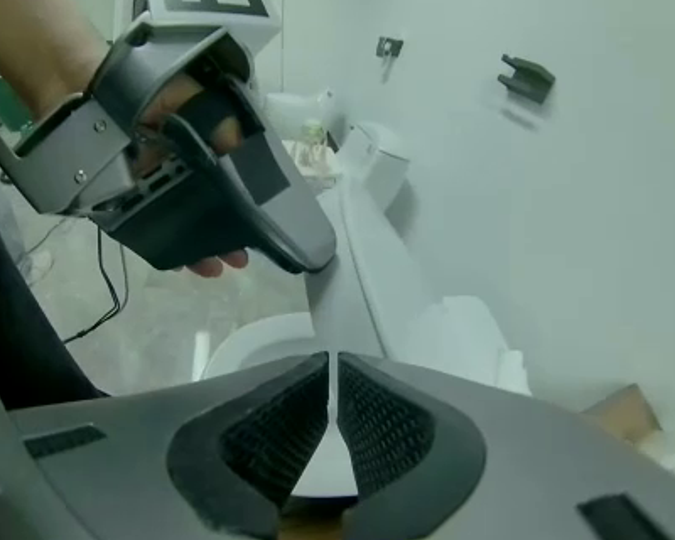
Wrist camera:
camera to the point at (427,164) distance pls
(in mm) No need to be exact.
1117
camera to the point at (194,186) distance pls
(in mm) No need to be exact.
116
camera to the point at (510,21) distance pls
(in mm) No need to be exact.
556
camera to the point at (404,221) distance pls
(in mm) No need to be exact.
1320
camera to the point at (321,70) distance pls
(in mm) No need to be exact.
2107
